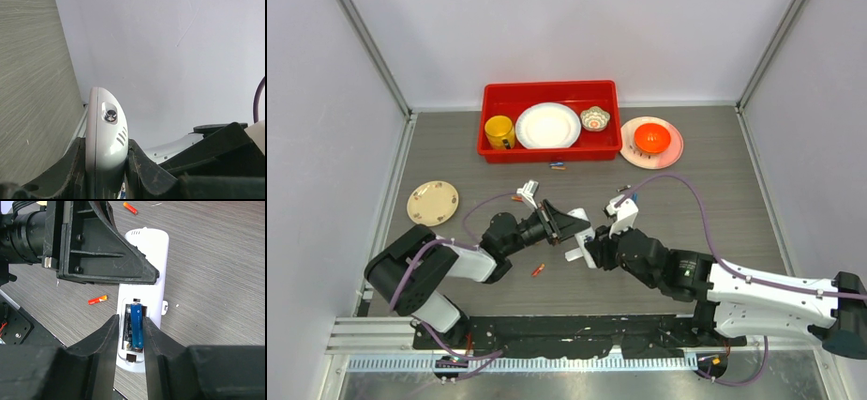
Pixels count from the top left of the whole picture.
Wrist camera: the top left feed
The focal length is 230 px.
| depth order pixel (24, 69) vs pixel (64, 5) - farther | pixel (64, 5) |
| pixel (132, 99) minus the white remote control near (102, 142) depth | 64.5 cm |
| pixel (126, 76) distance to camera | 70.9 cm |
